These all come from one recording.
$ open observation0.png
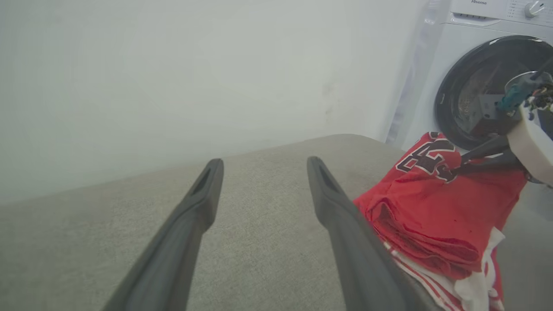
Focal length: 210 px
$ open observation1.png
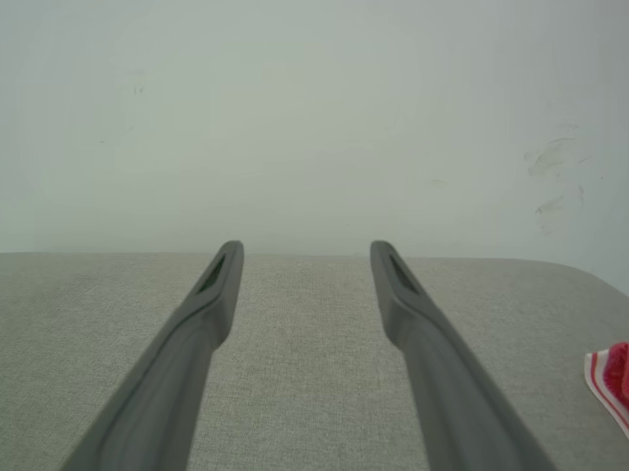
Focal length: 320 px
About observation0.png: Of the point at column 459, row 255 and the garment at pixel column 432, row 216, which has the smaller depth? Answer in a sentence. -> The closer one is the point at column 459, row 255.
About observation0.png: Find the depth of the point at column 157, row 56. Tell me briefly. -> Roughly 18.2 inches from the viewpoint.
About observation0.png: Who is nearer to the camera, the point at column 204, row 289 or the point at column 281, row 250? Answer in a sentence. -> The point at column 204, row 289 sits closer.
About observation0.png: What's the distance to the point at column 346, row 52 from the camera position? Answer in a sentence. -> The camera is 30.4 inches from the point at column 346, row 52.
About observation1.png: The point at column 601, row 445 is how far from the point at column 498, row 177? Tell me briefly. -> 18.4 inches or so.
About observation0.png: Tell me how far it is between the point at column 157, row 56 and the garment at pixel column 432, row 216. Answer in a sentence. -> It's about 22.9 inches.
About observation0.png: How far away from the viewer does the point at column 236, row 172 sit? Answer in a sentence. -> It's 15.2 inches away.
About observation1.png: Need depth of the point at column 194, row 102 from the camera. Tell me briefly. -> Roughly 22.7 inches.
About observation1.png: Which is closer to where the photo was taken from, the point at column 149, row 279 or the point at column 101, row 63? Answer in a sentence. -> The point at column 149, row 279 is nearer the lens.
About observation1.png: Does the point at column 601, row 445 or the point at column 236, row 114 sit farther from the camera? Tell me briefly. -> Looks like the point at column 236, row 114.
